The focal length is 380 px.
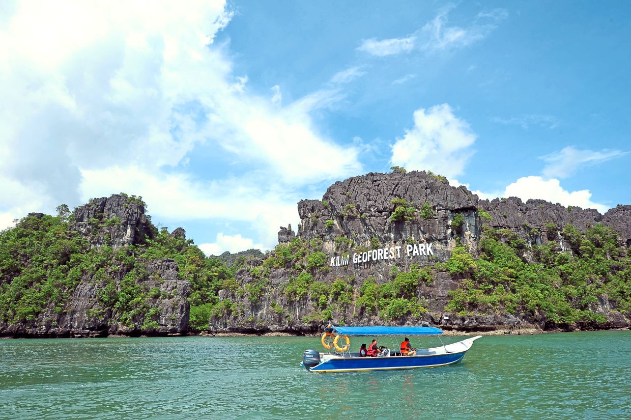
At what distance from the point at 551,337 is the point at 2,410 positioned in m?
52.1

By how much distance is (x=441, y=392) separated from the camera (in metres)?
17.6

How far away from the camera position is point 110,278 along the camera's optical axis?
239 ft

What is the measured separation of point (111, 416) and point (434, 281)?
53.4 m

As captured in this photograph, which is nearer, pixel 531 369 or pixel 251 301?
pixel 531 369

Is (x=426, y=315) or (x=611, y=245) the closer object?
(x=426, y=315)

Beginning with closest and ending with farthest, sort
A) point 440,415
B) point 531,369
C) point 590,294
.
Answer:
point 440,415
point 531,369
point 590,294

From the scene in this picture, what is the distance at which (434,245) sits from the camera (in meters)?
66.4

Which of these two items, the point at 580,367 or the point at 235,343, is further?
the point at 235,343

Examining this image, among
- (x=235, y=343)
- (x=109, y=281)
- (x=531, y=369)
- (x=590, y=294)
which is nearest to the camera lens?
(x=531, y=369)

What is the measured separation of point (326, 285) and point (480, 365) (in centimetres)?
4683

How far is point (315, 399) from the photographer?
16.7 meters

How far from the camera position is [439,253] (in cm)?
6512

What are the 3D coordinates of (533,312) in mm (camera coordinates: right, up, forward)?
(32211, -15185, 56000)

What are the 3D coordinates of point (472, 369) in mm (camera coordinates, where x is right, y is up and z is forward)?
(9622, -9762, 23234)

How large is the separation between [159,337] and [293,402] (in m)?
59.6

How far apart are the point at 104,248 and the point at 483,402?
81471 mm

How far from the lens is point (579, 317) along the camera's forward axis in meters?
58.6

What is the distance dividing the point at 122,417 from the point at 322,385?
9410 mm

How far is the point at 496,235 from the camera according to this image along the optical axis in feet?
235

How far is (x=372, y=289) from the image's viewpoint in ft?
210

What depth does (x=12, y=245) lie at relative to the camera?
248ft

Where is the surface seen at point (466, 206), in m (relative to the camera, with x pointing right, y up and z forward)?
(26.67, 0.54, 67.00)
